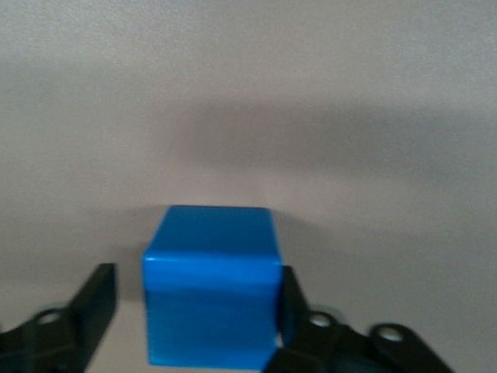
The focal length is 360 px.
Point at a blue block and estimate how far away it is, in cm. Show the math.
Location: (212, 261)
Endpoints: (144, 285), (279, 289)
Size in the image = sqrt((279 - 144)**2 + (289 - 285)**2) = 135 px
Actual size ~ 4.9 cm
Depth = focal length * actual size / size in the image = 360 * 4.9 / 135 = 13.1 cm
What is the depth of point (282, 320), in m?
0.130
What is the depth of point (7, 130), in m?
0.171
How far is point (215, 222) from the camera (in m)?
0.157
